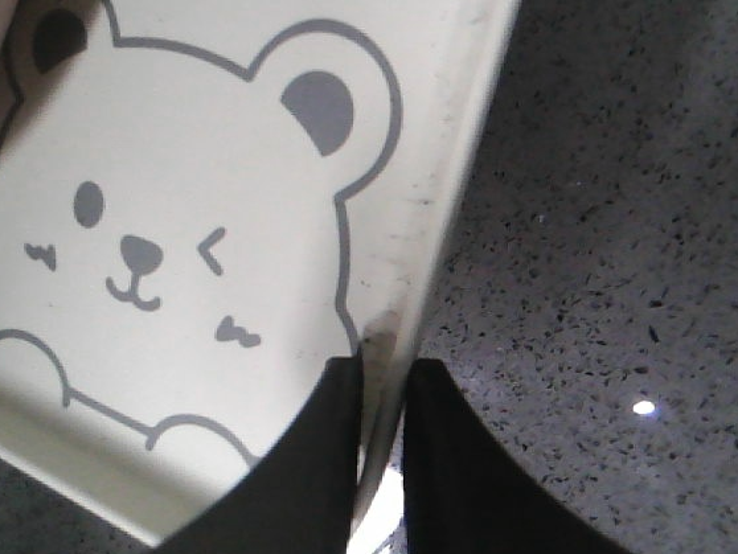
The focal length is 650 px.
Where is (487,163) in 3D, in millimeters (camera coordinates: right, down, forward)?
(37, -35, 200)

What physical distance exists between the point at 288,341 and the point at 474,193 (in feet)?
0.29

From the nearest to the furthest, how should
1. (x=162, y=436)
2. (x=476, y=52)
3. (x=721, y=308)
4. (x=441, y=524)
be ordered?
1. (x=441, y=524)
2. (x=476, y=52)
3. (x=162, y=436)
4. (x=721, y=308)

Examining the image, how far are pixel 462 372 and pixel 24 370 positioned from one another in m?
0.12

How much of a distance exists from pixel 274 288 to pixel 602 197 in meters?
0.10

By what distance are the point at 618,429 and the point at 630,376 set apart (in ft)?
0.05

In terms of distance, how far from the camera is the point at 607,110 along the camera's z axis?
0.19m

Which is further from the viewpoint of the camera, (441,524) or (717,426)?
(717,426)

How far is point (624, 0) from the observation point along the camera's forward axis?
0.605 ft

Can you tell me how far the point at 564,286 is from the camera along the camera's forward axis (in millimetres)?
193

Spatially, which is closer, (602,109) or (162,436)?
(162,436)

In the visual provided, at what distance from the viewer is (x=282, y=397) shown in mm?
142

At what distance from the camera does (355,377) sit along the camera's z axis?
10.7 cm

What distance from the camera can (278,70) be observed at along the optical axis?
13.6 centimetres

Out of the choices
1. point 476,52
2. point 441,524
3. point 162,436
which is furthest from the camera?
point 162,436

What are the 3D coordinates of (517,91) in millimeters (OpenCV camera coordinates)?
(46, -57, 197)

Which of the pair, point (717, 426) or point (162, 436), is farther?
point (717, 426)

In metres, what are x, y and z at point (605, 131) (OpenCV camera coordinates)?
(0.069, -0.043, 0.189)

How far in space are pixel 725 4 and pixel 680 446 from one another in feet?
0.40

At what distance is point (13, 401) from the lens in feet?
0.55

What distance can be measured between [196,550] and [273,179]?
8.9 cm

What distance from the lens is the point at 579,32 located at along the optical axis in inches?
7.53

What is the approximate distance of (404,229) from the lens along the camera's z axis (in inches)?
5.15
